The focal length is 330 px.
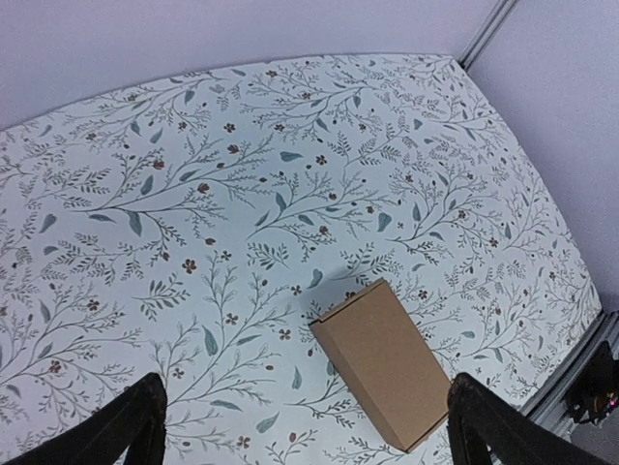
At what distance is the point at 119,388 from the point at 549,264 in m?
0.706

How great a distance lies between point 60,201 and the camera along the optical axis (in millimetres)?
358

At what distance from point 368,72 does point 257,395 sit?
22.77 inches

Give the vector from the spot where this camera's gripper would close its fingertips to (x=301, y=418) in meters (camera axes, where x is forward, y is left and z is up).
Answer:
(0.233, 0.006, -0.159)

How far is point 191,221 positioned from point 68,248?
0.168 metres

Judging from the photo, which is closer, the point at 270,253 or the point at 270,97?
the point at 270,253

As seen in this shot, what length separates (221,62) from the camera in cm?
50.6

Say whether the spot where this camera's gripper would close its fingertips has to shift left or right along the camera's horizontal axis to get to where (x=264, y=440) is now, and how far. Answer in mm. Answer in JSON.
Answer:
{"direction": "left", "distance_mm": 46}

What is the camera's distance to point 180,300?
0.351 metres

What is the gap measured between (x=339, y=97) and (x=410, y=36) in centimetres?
26.4

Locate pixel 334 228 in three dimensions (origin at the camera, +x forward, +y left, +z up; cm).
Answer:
(43.1, -3.6, -0.1)

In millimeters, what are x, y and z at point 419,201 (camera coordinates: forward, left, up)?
(482, -172, 39)

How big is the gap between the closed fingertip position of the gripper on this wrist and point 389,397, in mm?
262

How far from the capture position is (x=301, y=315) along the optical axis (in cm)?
37.6

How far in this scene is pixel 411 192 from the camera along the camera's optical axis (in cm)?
48.6

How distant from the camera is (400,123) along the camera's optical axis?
1.787 ft

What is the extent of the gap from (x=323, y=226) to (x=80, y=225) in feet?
1.047

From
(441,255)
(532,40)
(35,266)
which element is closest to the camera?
(35,266)

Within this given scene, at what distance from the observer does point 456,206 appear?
496 mm

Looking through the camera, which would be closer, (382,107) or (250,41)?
(250,41)

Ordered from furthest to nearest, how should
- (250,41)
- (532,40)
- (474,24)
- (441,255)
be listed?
(474,24)
(532,40)
(250,41)
(441,255)

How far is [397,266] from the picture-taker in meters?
0.429

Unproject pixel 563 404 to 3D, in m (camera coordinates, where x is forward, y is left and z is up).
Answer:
(0.394, -0.446, -0.306)

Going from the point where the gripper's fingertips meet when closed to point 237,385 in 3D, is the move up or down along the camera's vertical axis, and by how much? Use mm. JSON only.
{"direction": "down", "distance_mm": 119}

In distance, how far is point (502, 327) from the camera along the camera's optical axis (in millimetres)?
427

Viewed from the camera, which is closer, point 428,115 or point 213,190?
point 213,190

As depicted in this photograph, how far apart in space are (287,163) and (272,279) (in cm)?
16.8
